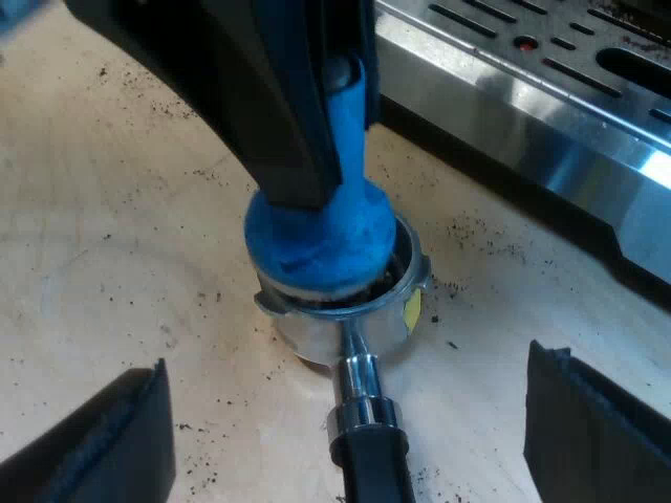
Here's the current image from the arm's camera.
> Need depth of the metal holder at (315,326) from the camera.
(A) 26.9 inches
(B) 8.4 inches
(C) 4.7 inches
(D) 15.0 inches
(B)
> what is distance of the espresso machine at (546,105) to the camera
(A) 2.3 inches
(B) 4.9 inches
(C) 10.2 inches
(C)
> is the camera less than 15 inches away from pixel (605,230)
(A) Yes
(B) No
(A)
